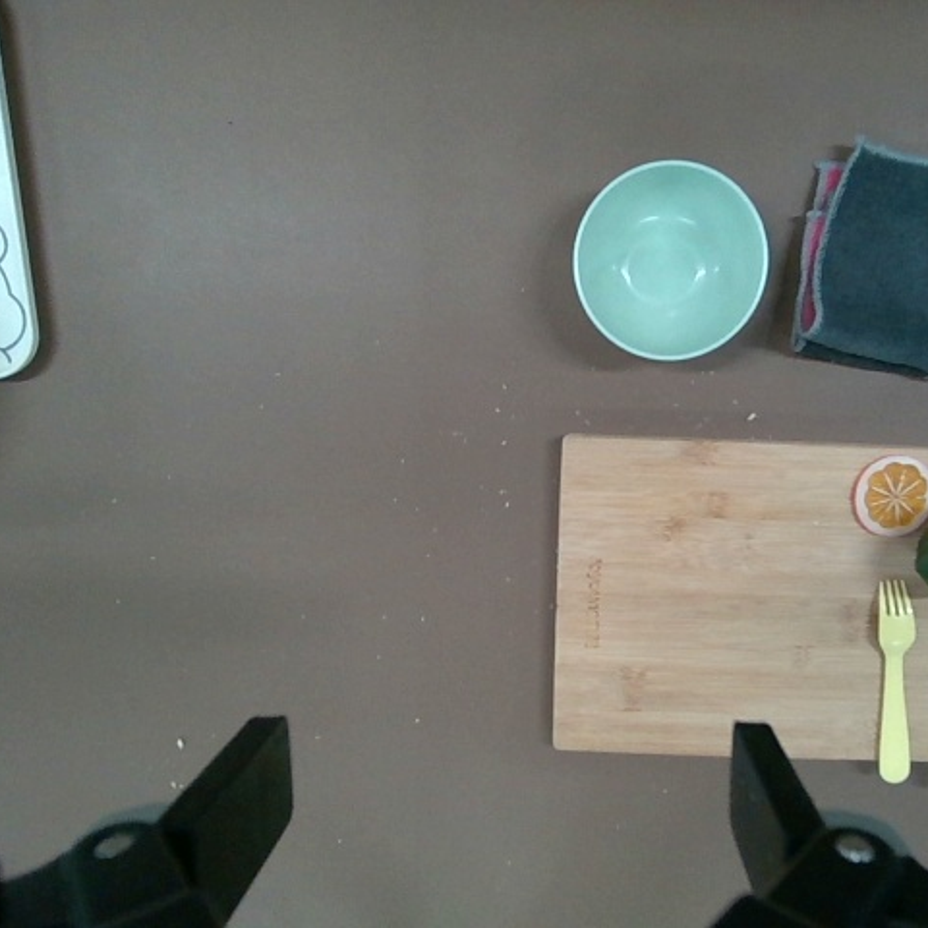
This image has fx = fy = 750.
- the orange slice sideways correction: Right by 24.1 centimetres
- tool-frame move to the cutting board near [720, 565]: Right by 12.3 centimetres / down by 5.3 centimetres / forward by 36.5 centimetres
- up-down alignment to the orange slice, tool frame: Up by 0.4 centimetres
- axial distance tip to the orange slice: 35.3 centimetres
